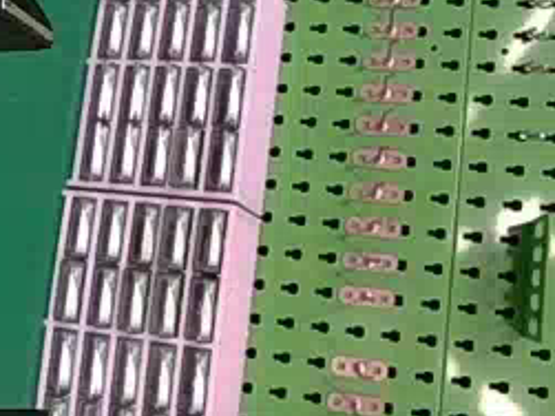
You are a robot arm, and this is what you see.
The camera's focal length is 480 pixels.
**When you look at this picture and think about how far things are from the camera, which would you say is nearer, the spot at pixel column 3, row 151 or the spot at pixel column 410, row 107?
A) the spot at pixel column 3, row 151
B) the spot at pixel column 410, row 107**
A)

**Compute the depth of the spot at pixel column 359, row 191 in camera coordinates.
A) 2179 millimeters
B) 1228 millimeters
C) 692 millimeters
D) 390 millimeters**
C)

**Please report the distance between the lens and the spot at pixel column 352, row 91.
A) 1258 millimeters
B) 726 millimeters**
B)

**Depth estimate for the spot at pixel column 483, row 313, please.
A) 342 millimeters
B) 640 millimeters**
B)

**The spot at pixel column 186, row 297 — depth?
A) 187 millimeters
B) 545 millimeters
C) 319 millimeters
D) 931 millimeters**
B)

**If I'm looking through this camera, how far away is the spot at pixel column 281, row 100?
A) 732 millimeters
B) 1237 millimeters**
A)

**What is the Euclidean distance between the spot at pixel column 352, row 91 and the spot at pixel column 3, row 151?
A) 472 millimeters
B) 825 millimeters**
A)

